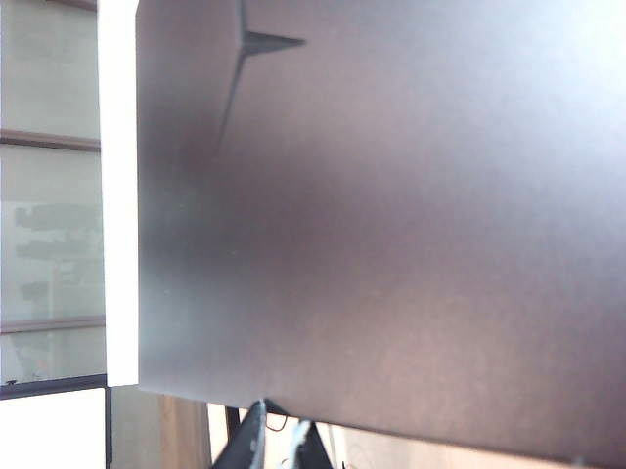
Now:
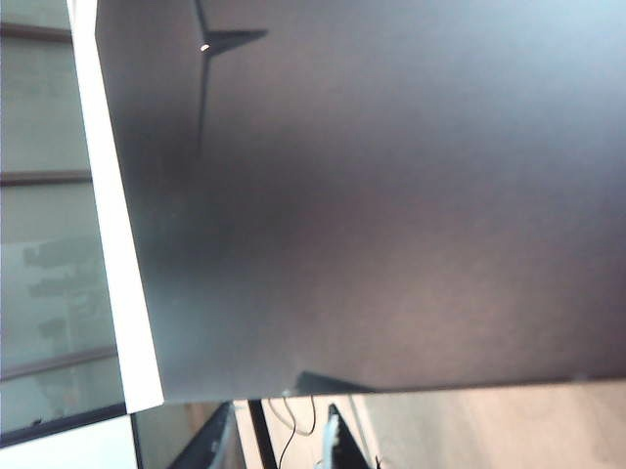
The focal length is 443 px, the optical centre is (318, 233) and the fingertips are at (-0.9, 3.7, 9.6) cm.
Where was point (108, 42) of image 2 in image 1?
[149, 30]
